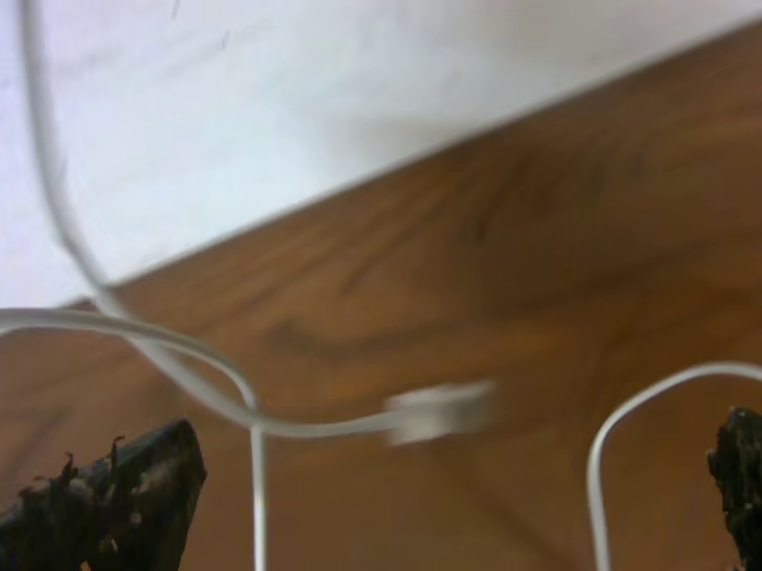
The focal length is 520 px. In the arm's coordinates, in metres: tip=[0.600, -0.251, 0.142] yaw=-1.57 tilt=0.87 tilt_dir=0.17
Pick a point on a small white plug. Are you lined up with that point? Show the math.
Small white plug: at (445, 410)
Where the gripper would land, going straight down: (513, 498)
Offset right in the image ~ -0.030 m
Offset up in the image ~ 0.039 m
Image right, in the arm's axes = (cos(yaw), sin(yaw)) = (cos(-1.57), sin(-1.57)) = (0.001, -1.000)
Image up, in the arm's axes = (-sin(yaw), cos(yaw)) = (1.000, 0.001)
Move = offset right * image right + offset up * image up = -0.030 * (0.001, -1.000) + 0.039 * (1.000, 0.001) = (0.039, 0.030) m
Target = tip + move = (0.600, -0.251) + (0.039, 0.030) = (0.639, -0.221) m
Distance to move = sqrt(0.039**2 + 0.030**2) = 0.049 m
Lined up (within 0.02 m)? 0.049 >= 0.02, so no
